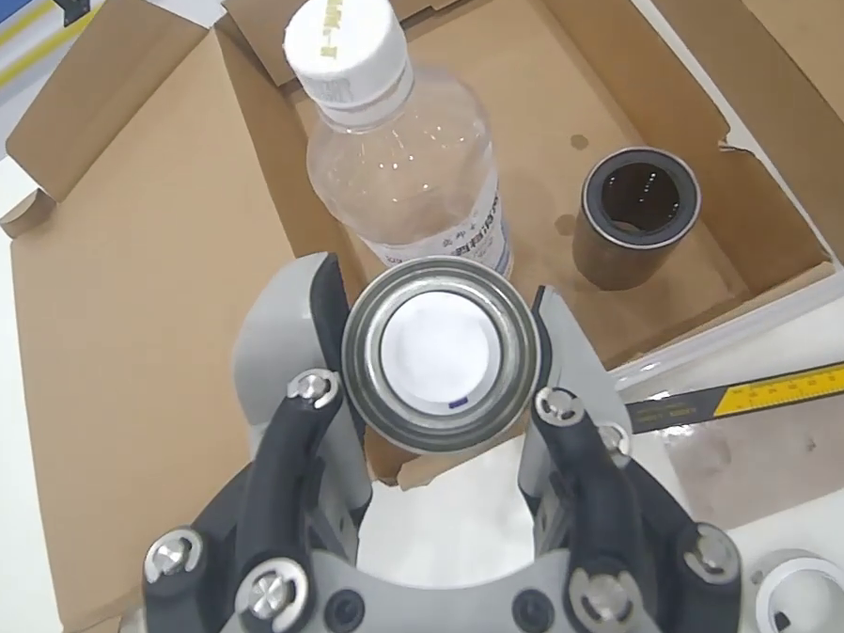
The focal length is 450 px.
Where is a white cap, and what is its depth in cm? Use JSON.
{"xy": [348, 47], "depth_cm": 10.7}
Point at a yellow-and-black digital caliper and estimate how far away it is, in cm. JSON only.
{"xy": [832, 373], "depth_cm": 21.7}
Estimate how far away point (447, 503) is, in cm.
24.9
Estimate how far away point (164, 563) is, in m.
0.069
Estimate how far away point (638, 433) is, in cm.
23.3
